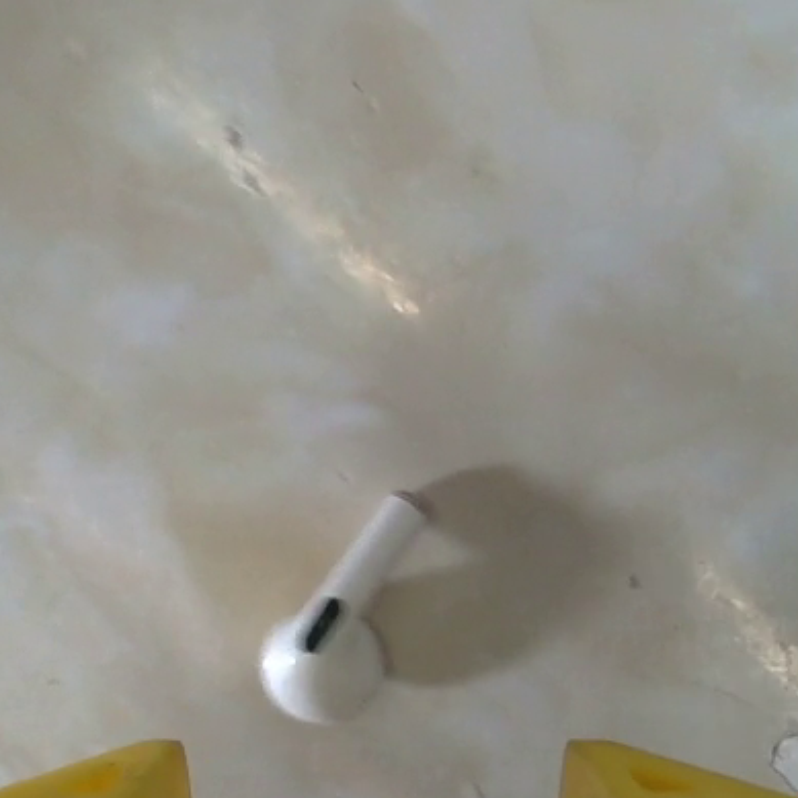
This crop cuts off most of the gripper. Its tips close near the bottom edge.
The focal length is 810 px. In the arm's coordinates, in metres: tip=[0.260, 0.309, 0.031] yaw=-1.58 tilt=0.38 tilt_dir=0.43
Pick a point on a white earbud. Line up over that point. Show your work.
White earbud: at (325, 645)
Where the gripper would land: (400, 705)
Gap right in the image ≈ -0.010 m
Gap up in the image ≈ 0.009 m
Image right, in the arm's axes = (cos(yaw), sin(yaw)) = (cos(-1.58), sin(-1.58)) = (-0.009, -1.000)
Image up, in the arm's axes = (-sin(yaw), cos(yaw)) = (1.000, -0.009)
Move = gap right × image right + gap up × image up = -0.010 × (-0.009, -1.000) + 0.009 × (1.000, -0.009) = (0.009, 0.010) m
Target = tip + move = (0.260, 0.309) + (0.009, 0.010) = (0.269, 0.319) m
Distance to move = √(0.009² + 0.010²) = 0.013 m
Lined up already (within 0.02 m)? 0.013 < 0.02, so yes
